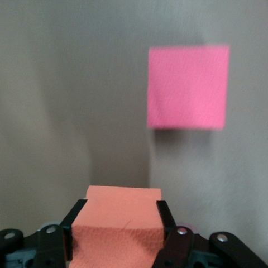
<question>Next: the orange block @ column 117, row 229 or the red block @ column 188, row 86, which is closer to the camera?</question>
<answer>The orange block</answer>
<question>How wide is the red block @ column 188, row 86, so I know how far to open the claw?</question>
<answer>5.9 centimeters</answer>
